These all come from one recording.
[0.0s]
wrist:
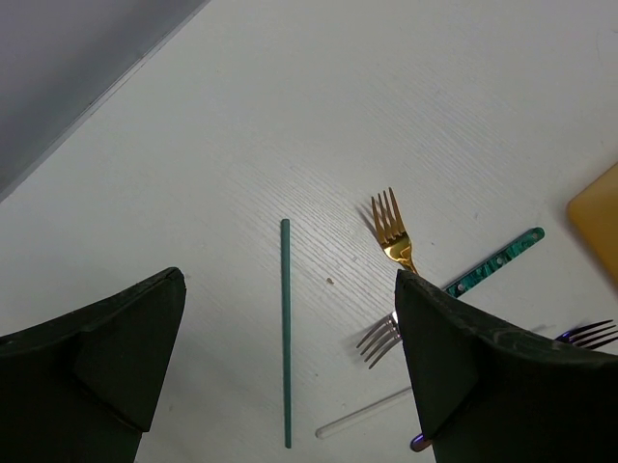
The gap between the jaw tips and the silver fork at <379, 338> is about 20.4 cm.
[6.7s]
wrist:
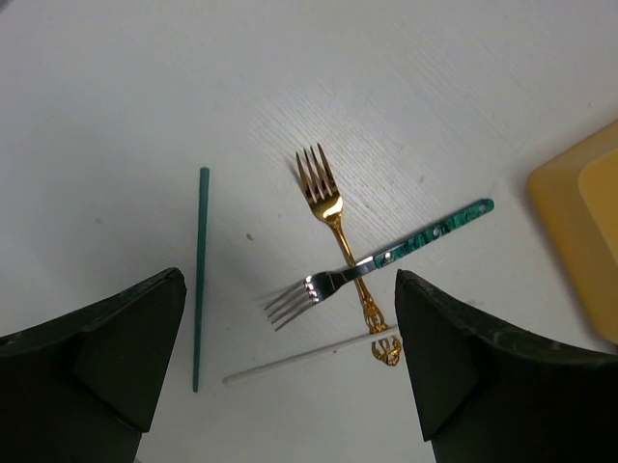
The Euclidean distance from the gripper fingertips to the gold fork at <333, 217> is 17.2 cm.
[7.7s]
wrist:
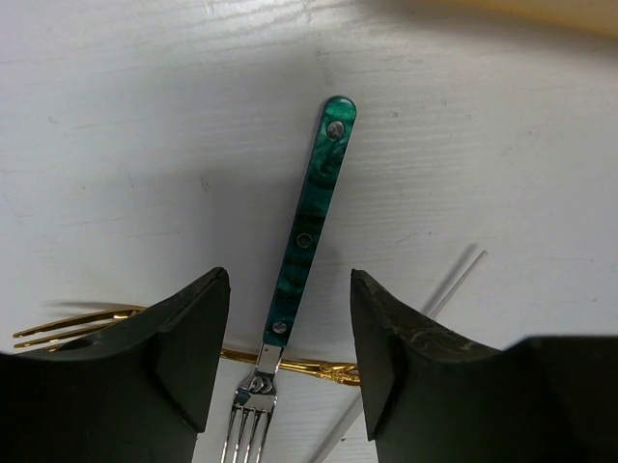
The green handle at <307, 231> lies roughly 2.1 cm from the fingertips.
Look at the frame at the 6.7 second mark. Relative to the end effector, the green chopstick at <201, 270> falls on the left.
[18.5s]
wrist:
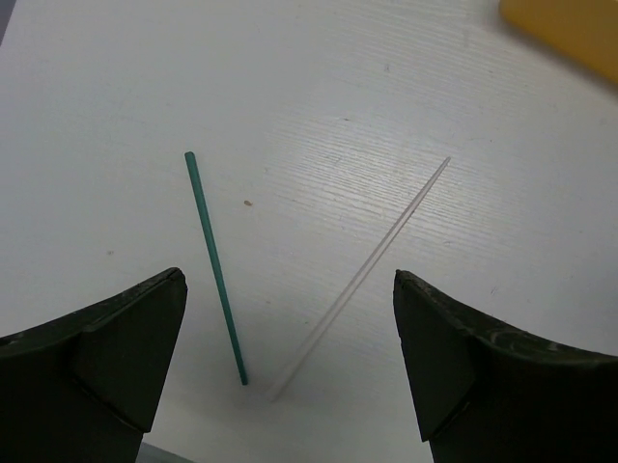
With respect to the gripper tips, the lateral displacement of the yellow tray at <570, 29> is 19.3 cm right.
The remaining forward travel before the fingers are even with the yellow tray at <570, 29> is 19.9 cm.
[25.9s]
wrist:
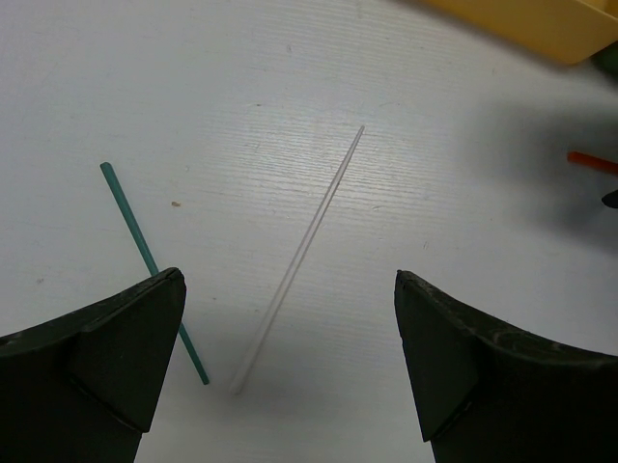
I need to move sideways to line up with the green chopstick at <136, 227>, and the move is 12.4 cm left.
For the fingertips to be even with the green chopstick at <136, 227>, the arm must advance 10.9 cm.
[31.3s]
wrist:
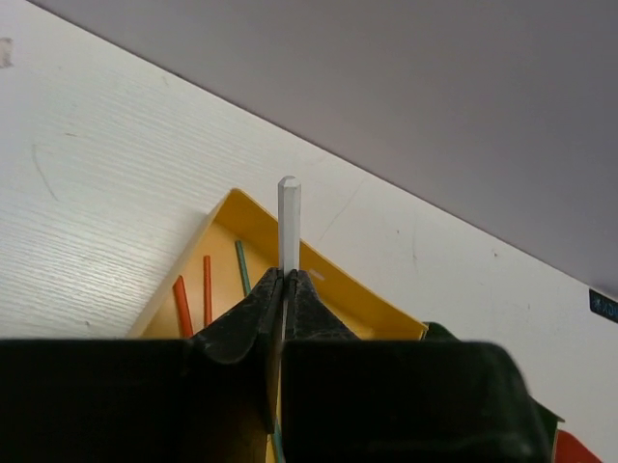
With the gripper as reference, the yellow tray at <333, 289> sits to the right.
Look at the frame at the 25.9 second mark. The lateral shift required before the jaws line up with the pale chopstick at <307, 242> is 0.9 cm right.
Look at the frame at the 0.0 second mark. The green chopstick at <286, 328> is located 18.0 cm from the end effector's fingertips.
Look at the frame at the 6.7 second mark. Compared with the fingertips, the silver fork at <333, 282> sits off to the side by 3.1 cm right.
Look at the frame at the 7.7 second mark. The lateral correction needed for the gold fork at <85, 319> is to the left.
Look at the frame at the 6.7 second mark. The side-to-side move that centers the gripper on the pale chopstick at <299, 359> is 0.3 cm right.
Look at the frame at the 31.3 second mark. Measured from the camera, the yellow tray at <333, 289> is 30.4 cm away.
